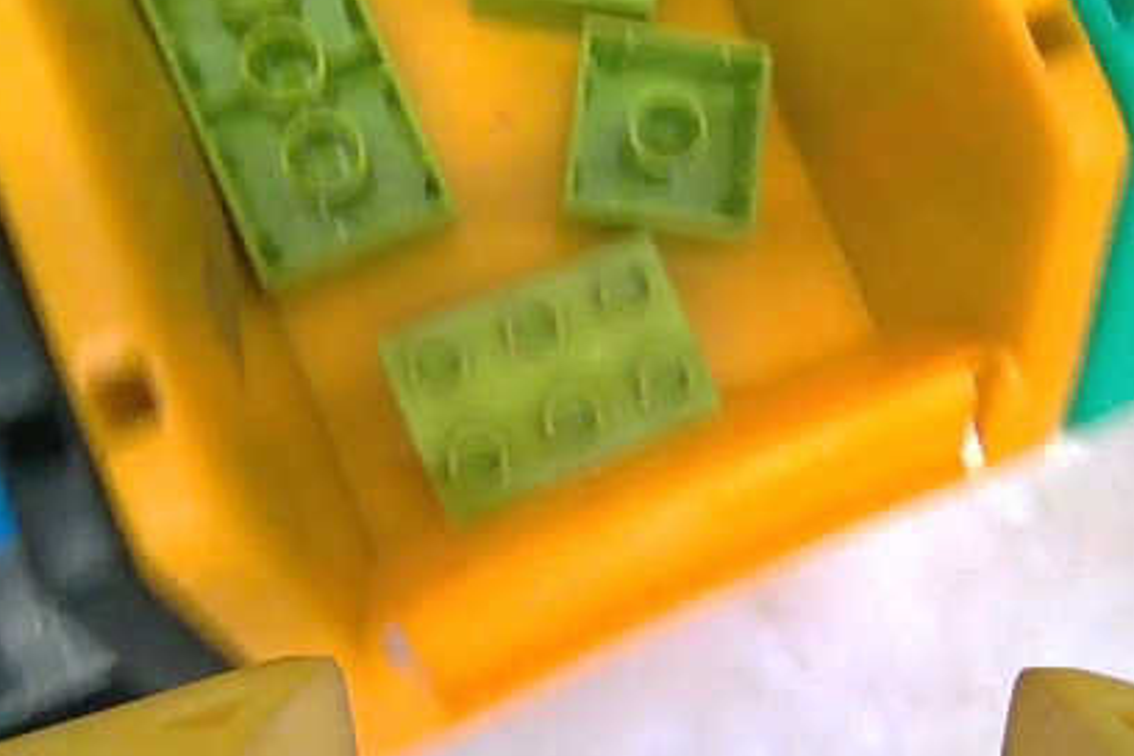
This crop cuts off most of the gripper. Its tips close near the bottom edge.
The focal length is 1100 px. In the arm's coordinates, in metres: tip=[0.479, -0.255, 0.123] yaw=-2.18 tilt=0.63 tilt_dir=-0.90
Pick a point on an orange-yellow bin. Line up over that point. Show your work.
Orange-yellow bin: at (901, 309)
Going straight down, the gripper lands at: (587, 623)
Gap right in the picture ~ 0.056 m
Gap up in the picture ~ 0.049 m
Picture right, in the arm's axes = (cos(yaw), sin(yaw)) = (cos(-2.18), sin(-2.18)) = (-0.572, -0.820)
Picture up, in the arm's axes = (-sin(yaw), cos(yaw)) = (0.820, -0.572)
Move = gap right * picture right + gap up * picture up = 0.056 * (-0.572, -0.820) + 0.049 * (0.820, -0.572) = (0.008, -0.074) m
New position = tip + move = (0.479, -0.255) + (0.008, -0.074) = (0.487, -0.329) m
Distance to move = sqrt(0.008**2 + (-0.074)**2) = 0.074 m
Already lined up (within 0.02 m)? 0.074 >= 0.02, so no
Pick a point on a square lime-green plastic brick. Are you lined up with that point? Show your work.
Square lime-green plastic brick: at (668, 129)
Going straight down, the gripper lands at: (587, 623)
Gap right in the picture ~ 0.014 m
Gap up in the picture ~ 0.078 m
Picture right, in the arm's axes = (cos(yaw), sin(yaw)) = (cos(-2.18), sin(-2.18)) = (-0.572, -0.820)
Picture up, in the arm's axes = (-sin(yaw), cos(yaw)) = (0.820, -0.572)
Move = gap right * picture right + gap up * picture up = 0.014 * (-0.572, -0.820) + 0.078 * (0.820, -0.572) = (0.056, -0.056) m
New position = tip + move = (0.479, -0.255) + (0.056, -0.056) = (0.535, -0.311) m
Distance to move = sqrt(0.056**2 + (-0.056)**2) = 0.079 m
Lined up (within 0.02 m)? 0.079 >= 0.02, so no
